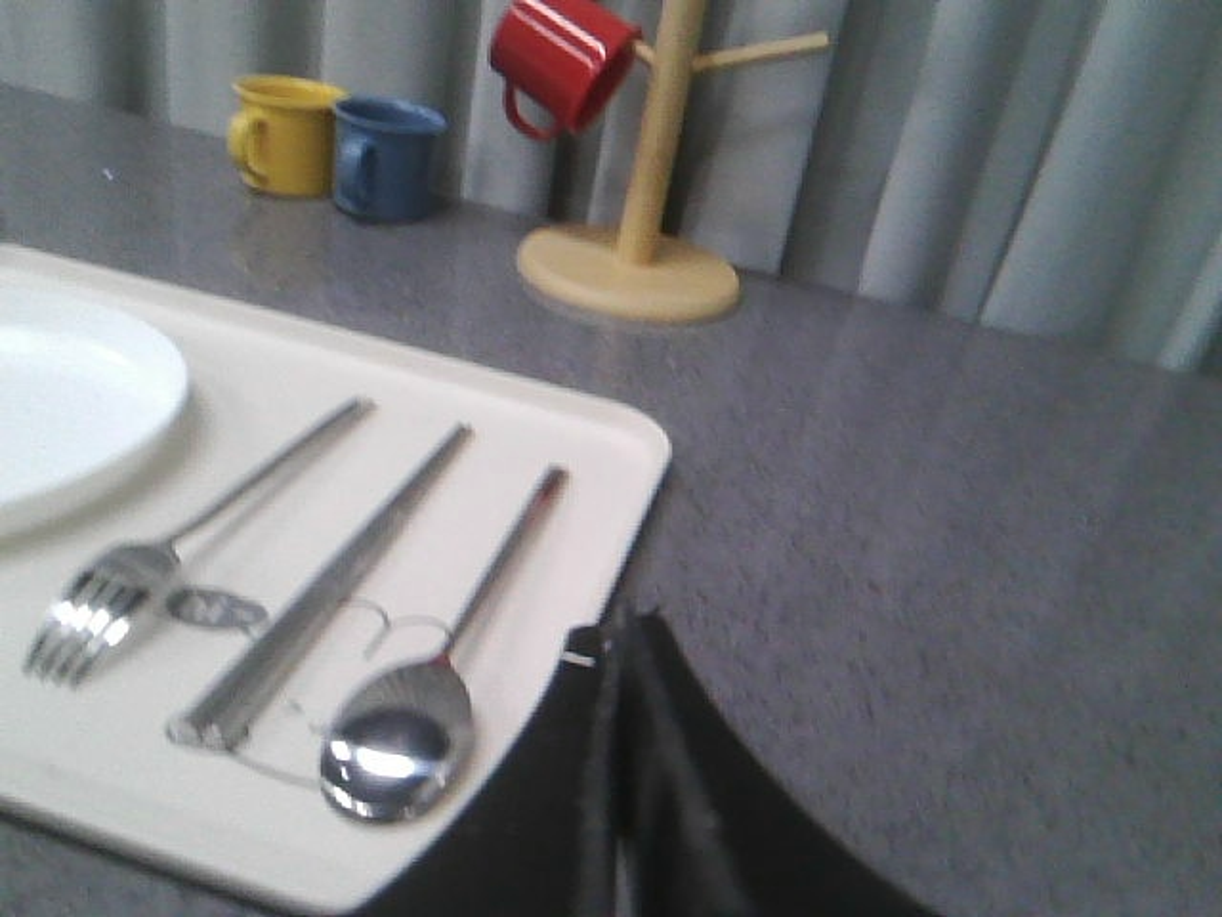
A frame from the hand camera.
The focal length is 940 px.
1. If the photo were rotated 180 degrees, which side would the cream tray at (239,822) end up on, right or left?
right
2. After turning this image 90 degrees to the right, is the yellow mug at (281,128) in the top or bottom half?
top
